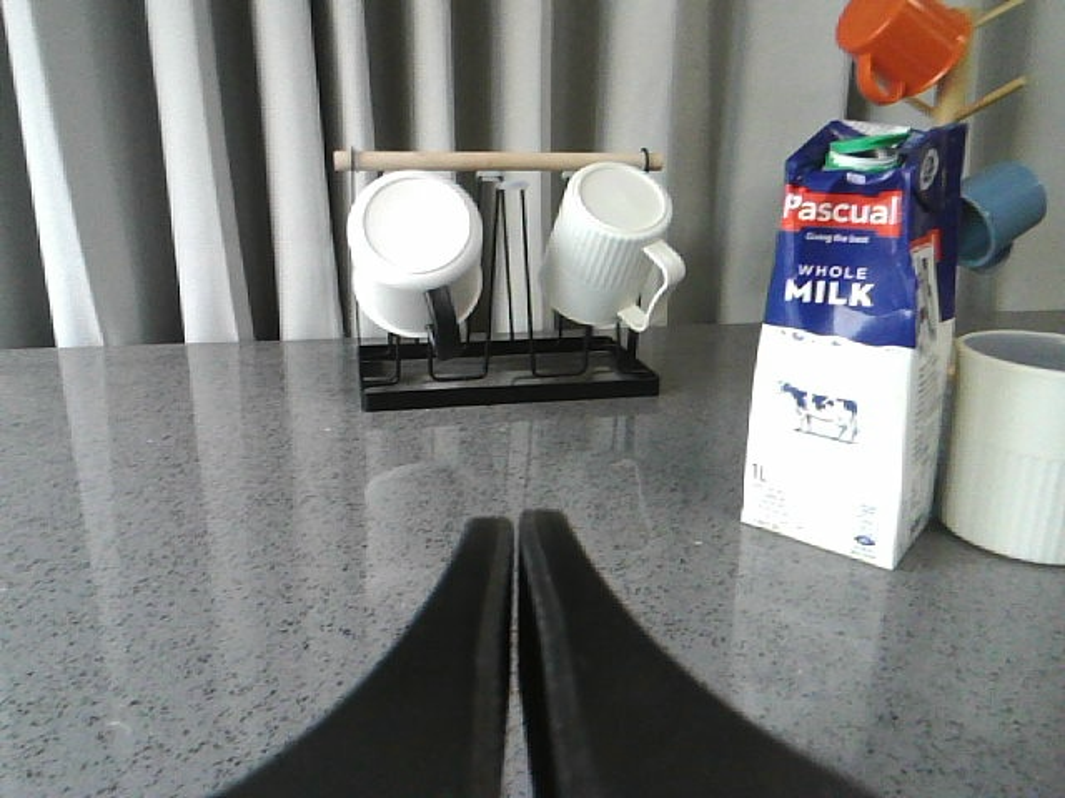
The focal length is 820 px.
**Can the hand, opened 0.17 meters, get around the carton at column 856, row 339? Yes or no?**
yes

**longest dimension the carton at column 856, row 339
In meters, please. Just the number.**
0.177

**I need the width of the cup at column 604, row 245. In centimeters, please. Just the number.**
9.7

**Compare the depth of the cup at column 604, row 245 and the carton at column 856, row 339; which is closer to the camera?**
carton

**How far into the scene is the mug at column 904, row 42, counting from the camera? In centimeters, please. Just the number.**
61.5

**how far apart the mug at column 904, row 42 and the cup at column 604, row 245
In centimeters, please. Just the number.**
28.2

